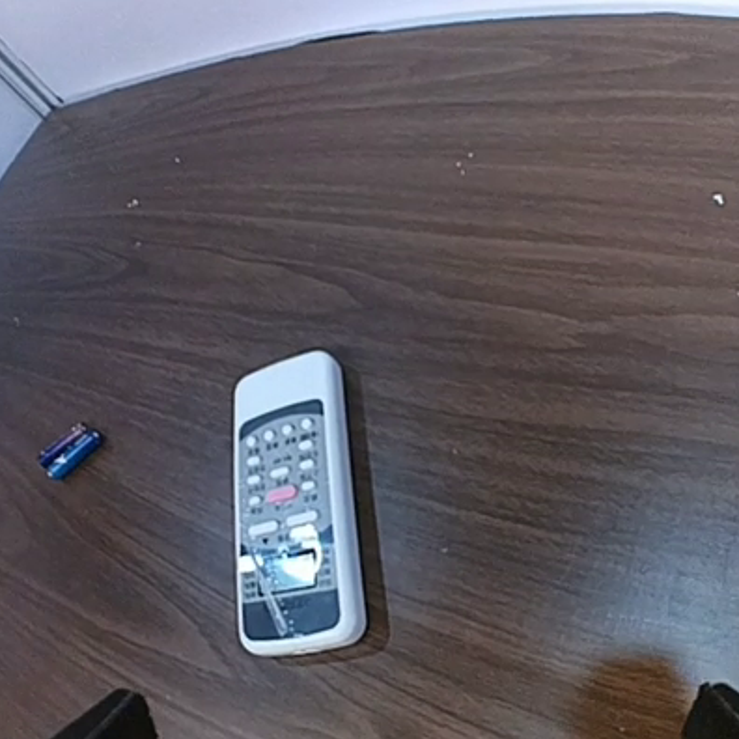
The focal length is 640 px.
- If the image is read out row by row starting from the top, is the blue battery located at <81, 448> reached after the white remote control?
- No.
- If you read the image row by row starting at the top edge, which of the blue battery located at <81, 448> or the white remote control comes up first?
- The blue battery.
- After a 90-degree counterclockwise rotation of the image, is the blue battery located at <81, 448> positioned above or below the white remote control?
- Below.
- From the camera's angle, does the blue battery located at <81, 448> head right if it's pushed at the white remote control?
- Yes.
